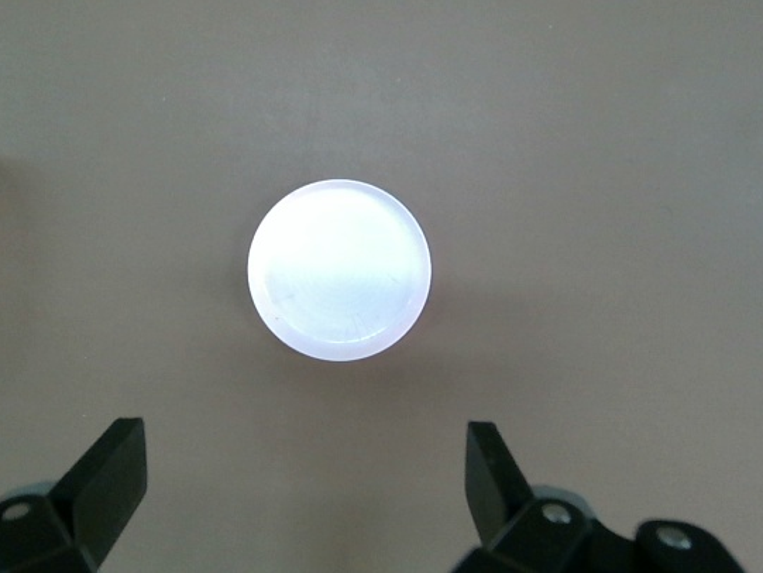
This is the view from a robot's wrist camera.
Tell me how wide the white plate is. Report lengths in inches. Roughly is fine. 7 in
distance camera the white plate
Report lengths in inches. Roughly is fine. 22 in
